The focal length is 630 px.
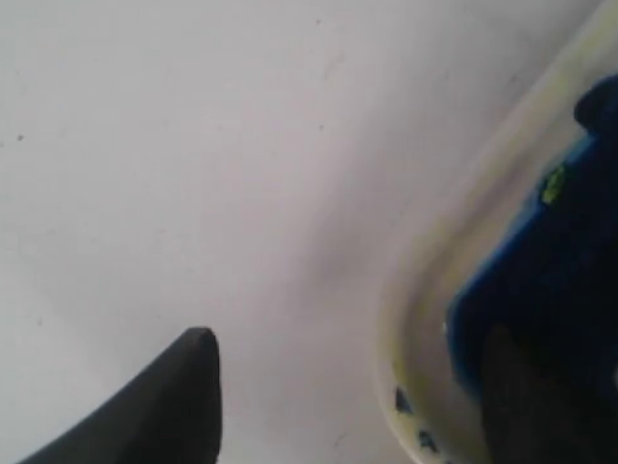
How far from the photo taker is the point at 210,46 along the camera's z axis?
163 millimetres

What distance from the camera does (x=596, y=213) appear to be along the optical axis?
0.129 meters

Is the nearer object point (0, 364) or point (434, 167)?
point (434, 167)

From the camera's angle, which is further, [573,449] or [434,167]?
[434,167]

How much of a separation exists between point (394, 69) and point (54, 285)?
10.0 cm

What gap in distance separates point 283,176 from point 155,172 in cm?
3.4

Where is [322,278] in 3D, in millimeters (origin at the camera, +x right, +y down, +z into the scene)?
(3, 11, 145)

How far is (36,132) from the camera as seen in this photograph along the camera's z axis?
17.2 centimetres

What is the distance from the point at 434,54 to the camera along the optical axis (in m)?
0.147

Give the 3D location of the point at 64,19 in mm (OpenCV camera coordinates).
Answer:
(-66, -58, 175)

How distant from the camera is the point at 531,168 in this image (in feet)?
0.436

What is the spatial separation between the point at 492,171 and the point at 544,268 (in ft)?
0.076

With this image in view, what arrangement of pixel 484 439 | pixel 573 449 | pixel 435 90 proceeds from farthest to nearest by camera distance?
1. pixel 435 90
2. pixel 484 439
3. pixel 573 449

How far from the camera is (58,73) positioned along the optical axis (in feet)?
0.568

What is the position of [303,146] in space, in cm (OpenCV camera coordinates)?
(-0.1, -2.1, 15.2)

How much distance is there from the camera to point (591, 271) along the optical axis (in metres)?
0.128

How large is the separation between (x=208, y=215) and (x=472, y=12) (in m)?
0.080

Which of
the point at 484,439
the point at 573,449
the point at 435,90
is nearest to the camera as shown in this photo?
the point at 573,449

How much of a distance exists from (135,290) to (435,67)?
0.295 feet

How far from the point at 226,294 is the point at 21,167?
0.222ft

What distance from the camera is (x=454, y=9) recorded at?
147 millimetres

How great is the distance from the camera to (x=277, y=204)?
152 mm

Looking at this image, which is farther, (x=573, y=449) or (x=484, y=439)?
(x=484, y=439)
